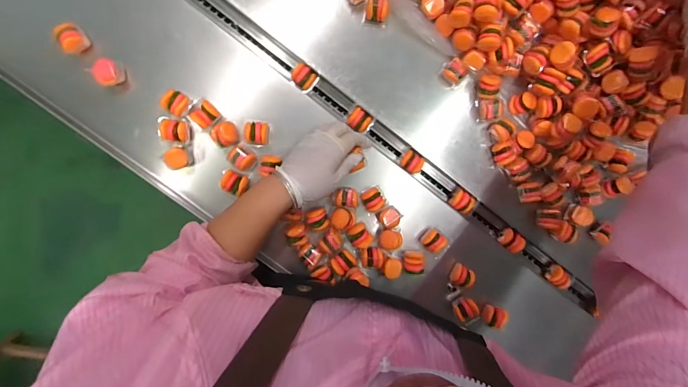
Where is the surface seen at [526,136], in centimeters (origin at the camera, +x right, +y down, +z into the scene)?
(26.8, -8.4, 52.6)

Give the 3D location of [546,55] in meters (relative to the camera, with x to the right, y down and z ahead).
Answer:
(0.275, -0.187, 0.485)

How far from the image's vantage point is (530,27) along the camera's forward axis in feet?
1.580

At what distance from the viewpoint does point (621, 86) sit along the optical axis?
0.481m

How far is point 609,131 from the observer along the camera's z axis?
51.2cm

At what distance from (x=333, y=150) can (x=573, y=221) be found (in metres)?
0.387

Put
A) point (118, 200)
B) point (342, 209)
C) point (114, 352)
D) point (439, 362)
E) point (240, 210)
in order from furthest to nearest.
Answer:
point (118, 200) > point (342, 209) > point (240, 210) > point (439, 362) > point (114, 352)

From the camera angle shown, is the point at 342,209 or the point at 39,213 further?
the point at 39,213

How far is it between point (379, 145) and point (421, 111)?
8.2 cm

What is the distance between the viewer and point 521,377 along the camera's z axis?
0.289 meters

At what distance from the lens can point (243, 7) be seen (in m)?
0.520

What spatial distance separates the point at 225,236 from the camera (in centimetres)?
43.1

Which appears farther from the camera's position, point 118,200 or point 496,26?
point 118,200

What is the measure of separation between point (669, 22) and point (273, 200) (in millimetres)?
548

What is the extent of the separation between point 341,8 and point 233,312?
0.446m

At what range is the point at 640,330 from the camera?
11.25 inches

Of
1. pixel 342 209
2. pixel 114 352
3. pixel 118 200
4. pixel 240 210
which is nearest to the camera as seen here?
pixel 114 352

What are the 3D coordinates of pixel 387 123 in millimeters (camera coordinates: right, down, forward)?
(66, -106, 545)

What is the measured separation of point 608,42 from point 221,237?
22.17 inches

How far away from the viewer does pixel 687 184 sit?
306 millimetres

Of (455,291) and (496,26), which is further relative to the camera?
(455,291)

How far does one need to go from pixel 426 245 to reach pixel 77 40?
21.78 inches

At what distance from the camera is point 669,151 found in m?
0.340
